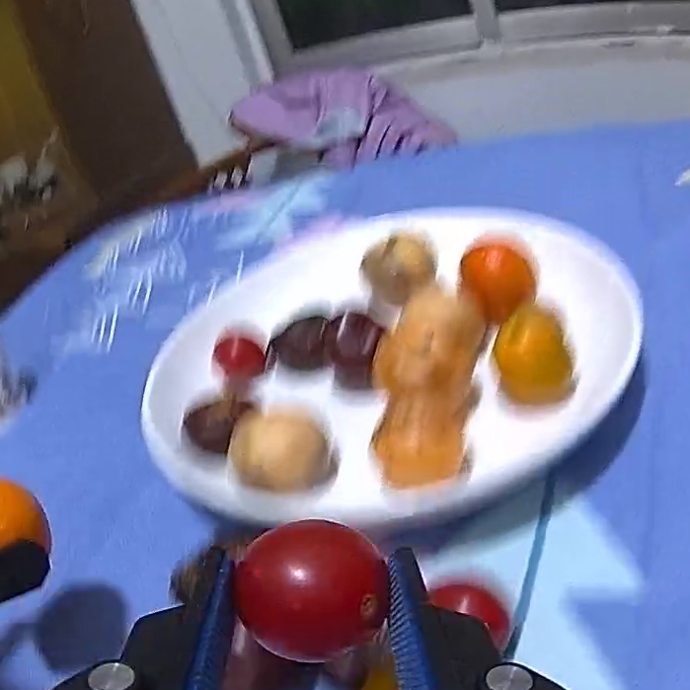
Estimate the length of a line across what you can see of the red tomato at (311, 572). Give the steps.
Physical span ~ 3.0 cm
Endpoints: (311, 520), (311, 661)
Span in pixels = 661 - 520 = 141 px
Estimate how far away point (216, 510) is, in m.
0.286
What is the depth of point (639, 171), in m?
0.429
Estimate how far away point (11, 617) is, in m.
0.268
